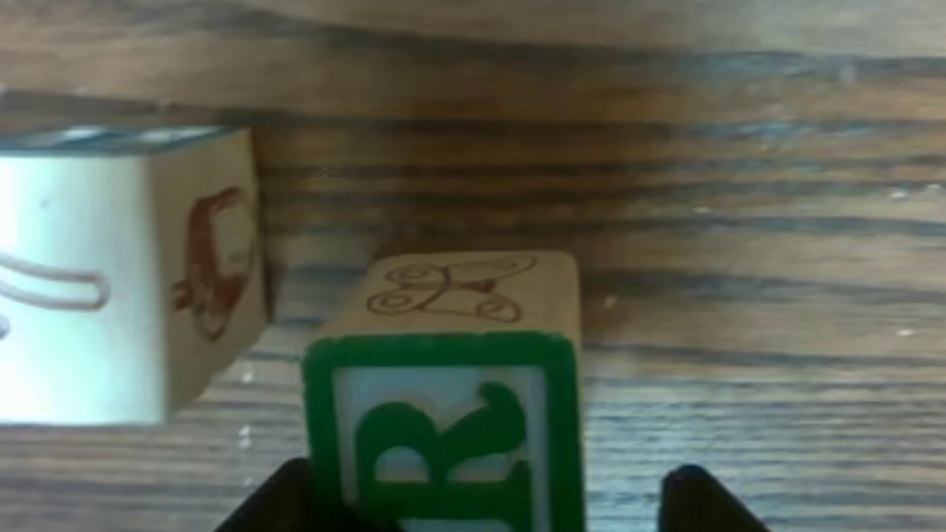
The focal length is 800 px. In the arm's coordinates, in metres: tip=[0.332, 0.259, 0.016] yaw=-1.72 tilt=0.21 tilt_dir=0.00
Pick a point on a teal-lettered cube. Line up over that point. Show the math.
Teal-lettered cube: at (444, 360)
Where the gripper would land: (516, 504)
Gap right in the image: about -0.006 m
Gap up in the image: about 0.024 m
Image right, in the arm's axes = (cos(yaw), sin(yaw)) = (cos(-1.72), sin(-1.72)) = (-0.149, -0.989)
Image up, in the arm's axes = (-sin(yaw), cos(yaw)) = (0.989, -0.149)
Move = gap right * image right + gap up * image up = -0.006 * (-0.149, -0.989) + 0.024 * (0.989, -0.149) = (0.025, 0.002) m
Goal = tip + move = (0.332, 0.259) + (0.025, 0.002) = (0.357, 0.261) m
Length of the move = sqrt(0.025^2 + 0.002^2) = 0.025 m
Lined up before the move (within 0.02 m)? 0.025 >= 0.02, so no
